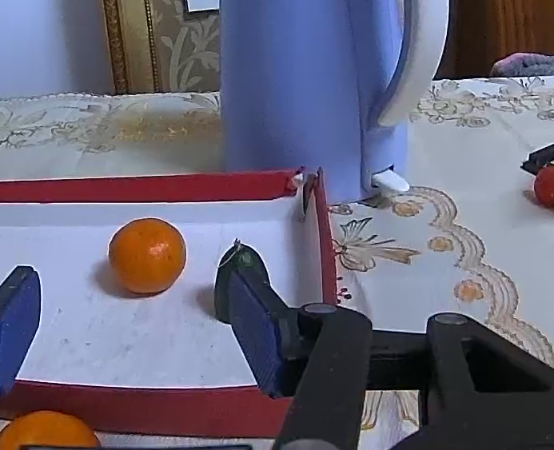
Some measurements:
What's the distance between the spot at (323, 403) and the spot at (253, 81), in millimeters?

Around 360 mm.

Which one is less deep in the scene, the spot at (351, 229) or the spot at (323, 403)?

The spot at (323, 403) is closest.

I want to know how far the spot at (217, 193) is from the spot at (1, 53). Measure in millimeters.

~740 mm

